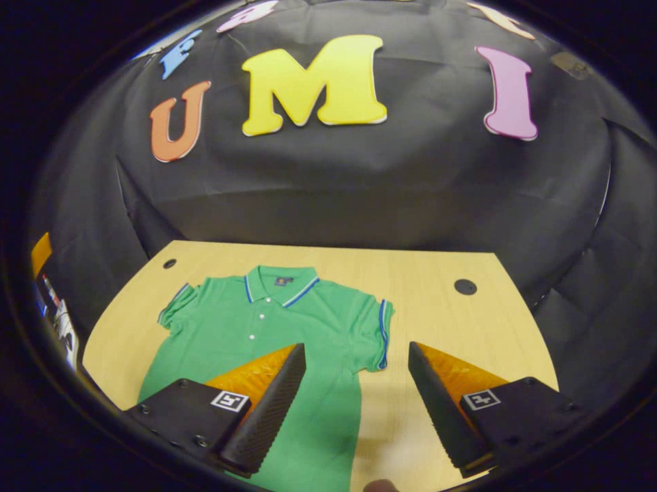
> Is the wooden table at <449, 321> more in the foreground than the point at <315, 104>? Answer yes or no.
yes
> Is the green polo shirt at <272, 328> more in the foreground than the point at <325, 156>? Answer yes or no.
yes
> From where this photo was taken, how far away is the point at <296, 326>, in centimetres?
37.0 centimetres
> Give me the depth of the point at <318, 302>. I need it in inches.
16.7 inches
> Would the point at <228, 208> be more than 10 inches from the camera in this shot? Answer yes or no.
yes
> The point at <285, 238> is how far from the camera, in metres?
0.628 metres
